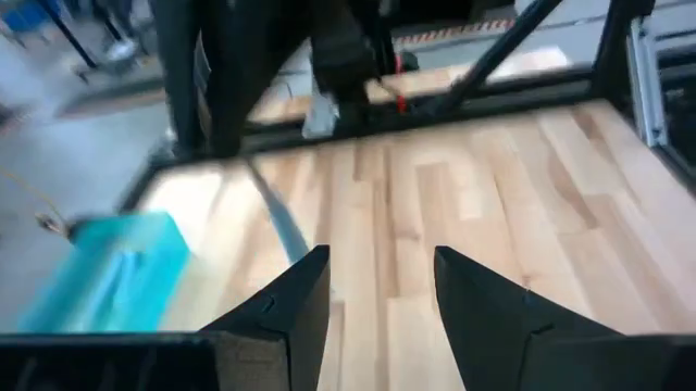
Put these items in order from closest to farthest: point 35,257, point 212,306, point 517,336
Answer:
point 517,336
point 212,306
point 35,257

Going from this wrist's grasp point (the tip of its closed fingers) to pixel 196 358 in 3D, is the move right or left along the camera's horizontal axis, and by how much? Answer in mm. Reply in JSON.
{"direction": "left", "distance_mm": 26}

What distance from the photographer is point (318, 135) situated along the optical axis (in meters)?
0.557

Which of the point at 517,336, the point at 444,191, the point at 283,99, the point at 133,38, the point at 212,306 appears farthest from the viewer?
the point at 133,38

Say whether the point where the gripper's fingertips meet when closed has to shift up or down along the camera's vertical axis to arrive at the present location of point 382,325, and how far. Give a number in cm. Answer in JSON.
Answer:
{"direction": "down", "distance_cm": 10.2}

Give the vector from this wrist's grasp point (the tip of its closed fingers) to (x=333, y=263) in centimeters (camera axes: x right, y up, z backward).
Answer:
(-3.0, -5.4, -29.1)

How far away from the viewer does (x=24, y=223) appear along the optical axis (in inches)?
85.94

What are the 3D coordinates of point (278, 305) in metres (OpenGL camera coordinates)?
(-0.014, -0.020, -0.067)

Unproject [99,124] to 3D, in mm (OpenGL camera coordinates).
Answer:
(-2146, 635, -2973)

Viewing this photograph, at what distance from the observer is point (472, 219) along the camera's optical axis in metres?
0.399

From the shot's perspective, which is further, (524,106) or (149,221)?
(524,106)

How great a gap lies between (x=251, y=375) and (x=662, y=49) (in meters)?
0.687

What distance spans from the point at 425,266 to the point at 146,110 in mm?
3268

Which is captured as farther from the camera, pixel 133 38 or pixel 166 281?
pixel 133 38

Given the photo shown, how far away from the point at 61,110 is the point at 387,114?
159.83 inches

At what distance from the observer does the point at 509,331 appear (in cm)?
6.4

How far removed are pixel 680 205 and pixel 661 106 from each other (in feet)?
0.452

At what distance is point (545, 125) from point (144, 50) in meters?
4.450

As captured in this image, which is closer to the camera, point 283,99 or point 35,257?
point 283,99

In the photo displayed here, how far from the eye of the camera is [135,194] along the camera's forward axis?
571 millimetres

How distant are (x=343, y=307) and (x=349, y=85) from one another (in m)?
0.318

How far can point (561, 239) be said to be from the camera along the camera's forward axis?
0.356m

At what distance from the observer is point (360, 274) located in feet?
1.255

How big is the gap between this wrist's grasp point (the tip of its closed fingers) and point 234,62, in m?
0.083

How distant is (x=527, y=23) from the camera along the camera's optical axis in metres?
0.425

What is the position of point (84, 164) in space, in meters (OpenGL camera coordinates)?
(-1.951, 0.250, -2.548)

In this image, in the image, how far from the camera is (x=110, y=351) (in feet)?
0.114
